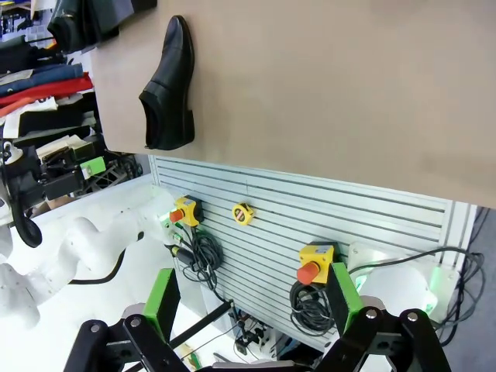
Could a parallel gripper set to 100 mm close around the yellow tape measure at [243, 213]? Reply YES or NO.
YES

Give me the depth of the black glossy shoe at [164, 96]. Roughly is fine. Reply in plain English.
As far as I can tell, the black glossy shoe at [164, 96] is 487 mm from the camera.

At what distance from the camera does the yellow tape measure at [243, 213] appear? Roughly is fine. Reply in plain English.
From the viewpoint of this photo, the yellow tape measure at [243, 213] is 752 mm away.

